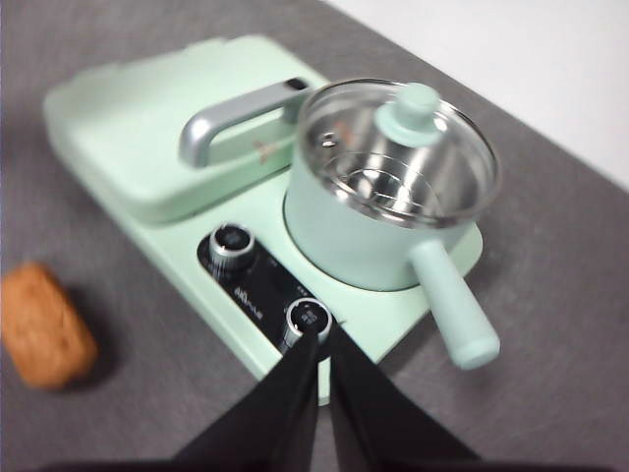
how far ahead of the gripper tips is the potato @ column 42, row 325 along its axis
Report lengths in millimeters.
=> 149
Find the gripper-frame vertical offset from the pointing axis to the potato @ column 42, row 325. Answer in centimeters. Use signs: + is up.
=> -9.1
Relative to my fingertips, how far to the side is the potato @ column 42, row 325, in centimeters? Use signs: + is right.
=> -18.5
